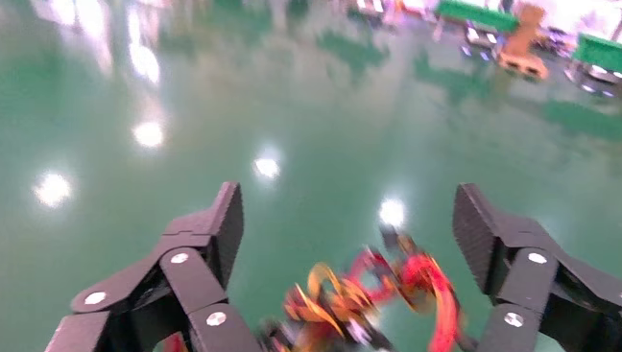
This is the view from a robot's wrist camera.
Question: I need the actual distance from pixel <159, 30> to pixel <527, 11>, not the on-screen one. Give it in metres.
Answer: 4.63 m

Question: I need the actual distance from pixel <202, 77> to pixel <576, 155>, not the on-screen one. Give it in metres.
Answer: 3.05 m

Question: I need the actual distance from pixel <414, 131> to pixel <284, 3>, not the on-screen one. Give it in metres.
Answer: 3.41 m

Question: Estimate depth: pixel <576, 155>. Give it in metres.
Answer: 3.39 m

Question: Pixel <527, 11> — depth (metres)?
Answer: 5.44 m

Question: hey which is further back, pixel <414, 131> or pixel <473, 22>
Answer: Pixel <473, 22>

